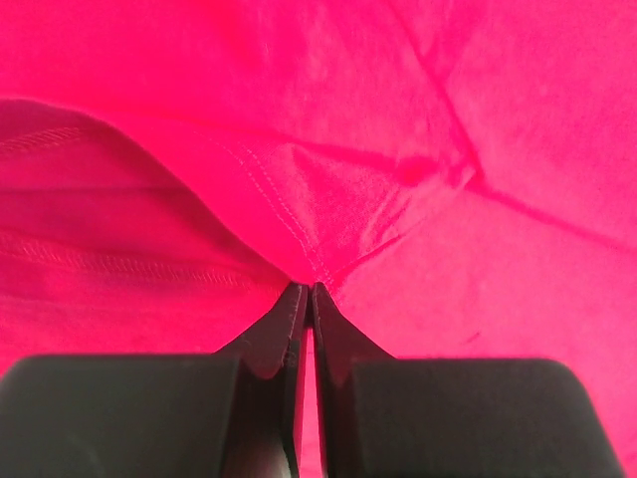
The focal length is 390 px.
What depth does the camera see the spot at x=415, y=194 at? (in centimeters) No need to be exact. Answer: about 17 centimeters
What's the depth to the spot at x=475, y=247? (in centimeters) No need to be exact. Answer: about 19 centimeters
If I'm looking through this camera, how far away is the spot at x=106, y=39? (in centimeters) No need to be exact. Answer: about 12 centimeters
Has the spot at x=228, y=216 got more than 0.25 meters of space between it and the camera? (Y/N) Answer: N
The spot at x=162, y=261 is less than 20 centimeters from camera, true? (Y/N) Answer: Y
